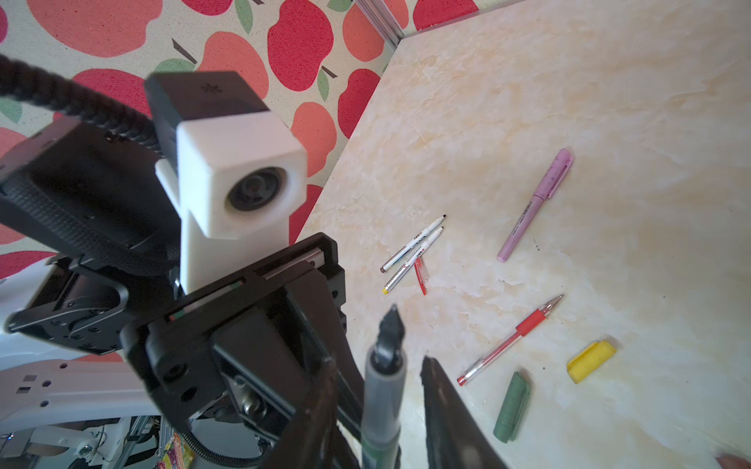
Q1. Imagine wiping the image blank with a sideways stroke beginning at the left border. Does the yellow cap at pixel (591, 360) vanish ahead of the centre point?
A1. no

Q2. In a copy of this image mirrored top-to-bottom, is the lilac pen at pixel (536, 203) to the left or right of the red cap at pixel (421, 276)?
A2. right

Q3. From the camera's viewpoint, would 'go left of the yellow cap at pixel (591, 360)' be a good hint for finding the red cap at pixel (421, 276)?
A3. yes

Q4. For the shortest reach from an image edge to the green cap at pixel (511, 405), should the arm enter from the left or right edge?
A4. right

